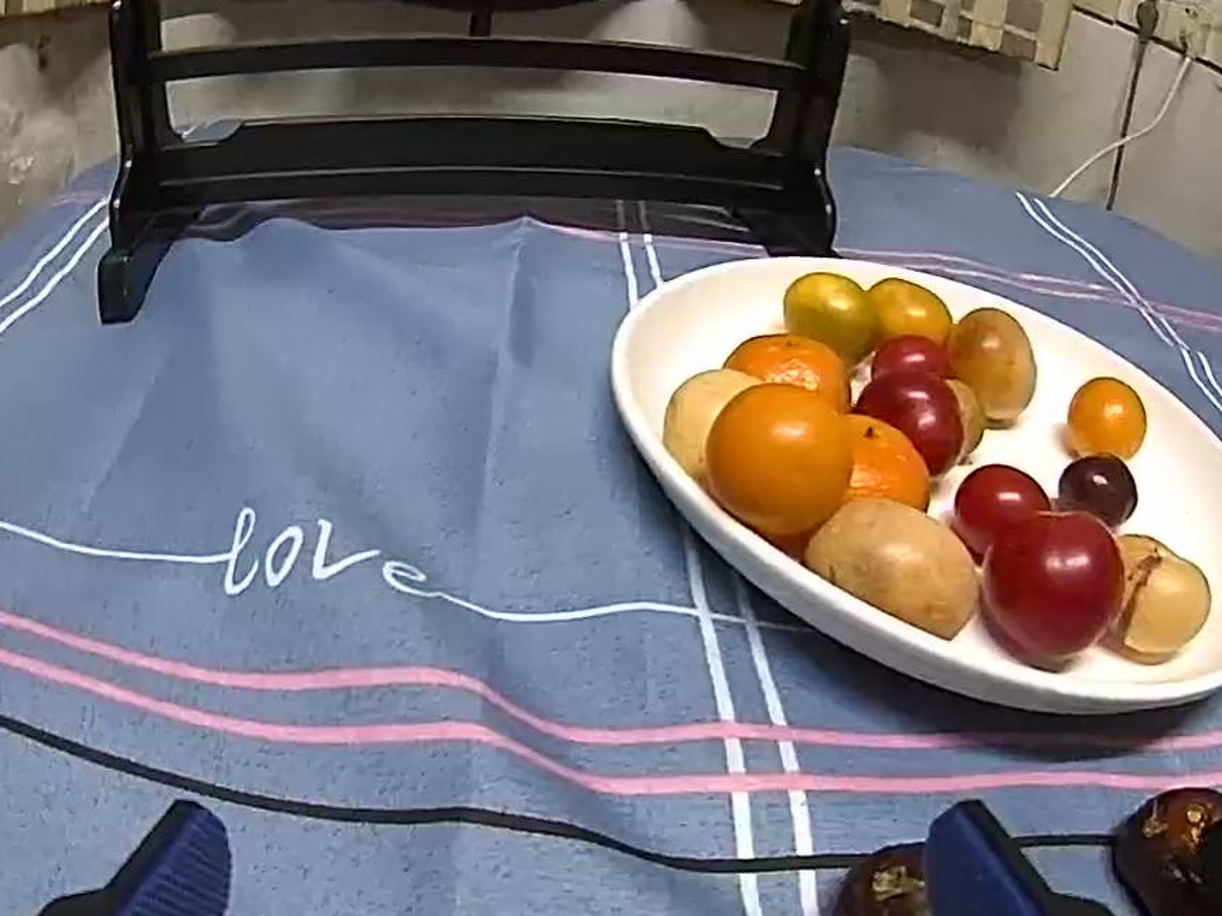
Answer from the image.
### Locate the orange at <782, 455> first; is the white plate at <1198, 500> on its left or right side in the image?
A: left B: right
B

### Based on the image, is the orange at <782, 455> more than 74mm across?
A: Yes B: No
B

